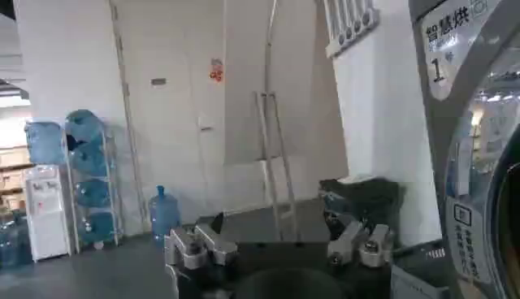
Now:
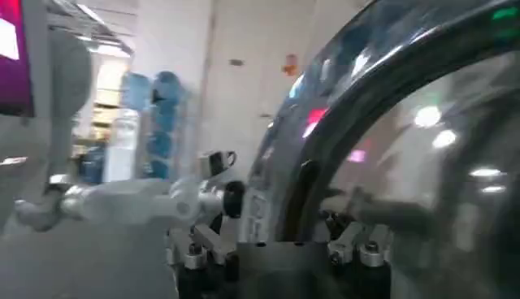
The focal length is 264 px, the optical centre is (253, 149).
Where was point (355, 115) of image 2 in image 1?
out of view
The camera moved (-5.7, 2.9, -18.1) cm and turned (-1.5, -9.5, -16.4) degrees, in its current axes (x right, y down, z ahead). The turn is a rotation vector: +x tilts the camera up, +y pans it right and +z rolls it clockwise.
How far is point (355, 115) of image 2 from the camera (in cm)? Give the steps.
Match in image 1: out of view, so can't triangulate
Depth by eye ~ 18.3 cm
